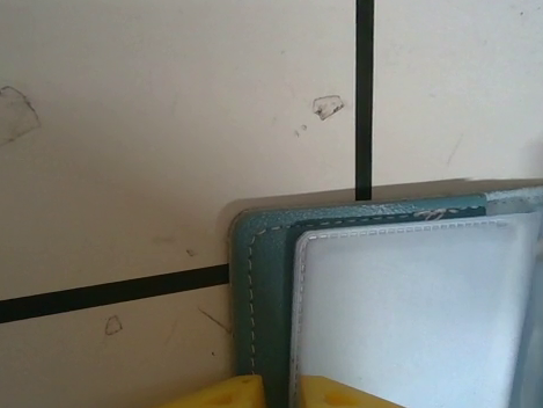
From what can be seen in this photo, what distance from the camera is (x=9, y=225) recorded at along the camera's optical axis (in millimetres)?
72

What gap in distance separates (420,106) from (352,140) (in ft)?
0.057

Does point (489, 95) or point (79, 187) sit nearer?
point (79, 187)

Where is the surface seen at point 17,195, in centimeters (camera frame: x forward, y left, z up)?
(7.2, 4.0, 0.1)

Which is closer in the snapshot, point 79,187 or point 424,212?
point 79,187

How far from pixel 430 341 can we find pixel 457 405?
2.2 centimetres

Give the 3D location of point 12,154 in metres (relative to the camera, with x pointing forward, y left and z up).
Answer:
(0.071, 0.040, 0.008)

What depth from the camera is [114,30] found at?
73 mm

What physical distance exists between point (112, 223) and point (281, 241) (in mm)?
30

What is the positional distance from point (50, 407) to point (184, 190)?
0.046 m

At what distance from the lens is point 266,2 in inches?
3.18

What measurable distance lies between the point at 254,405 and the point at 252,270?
24 millimetres

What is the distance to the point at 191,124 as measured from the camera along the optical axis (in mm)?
80

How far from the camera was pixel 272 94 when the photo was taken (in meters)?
0.084

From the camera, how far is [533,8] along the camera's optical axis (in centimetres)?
10.2

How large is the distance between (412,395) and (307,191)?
54mm

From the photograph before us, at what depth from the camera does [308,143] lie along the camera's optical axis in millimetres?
88

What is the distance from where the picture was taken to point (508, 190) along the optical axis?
0.107 m

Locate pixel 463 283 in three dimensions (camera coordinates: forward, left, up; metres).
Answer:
(0.101, -0.043, -0.018)

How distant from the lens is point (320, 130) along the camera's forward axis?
8.9cm
